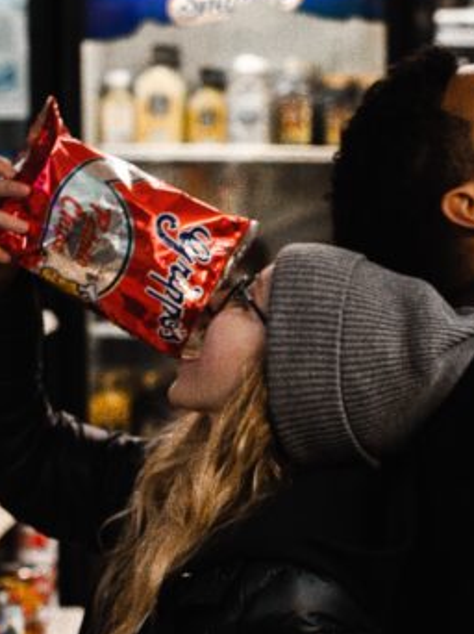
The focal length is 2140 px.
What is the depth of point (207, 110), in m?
6.168
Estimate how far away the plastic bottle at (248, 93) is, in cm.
616.4
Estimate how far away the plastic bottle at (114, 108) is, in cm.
608.6
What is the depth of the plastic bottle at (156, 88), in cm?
611.7
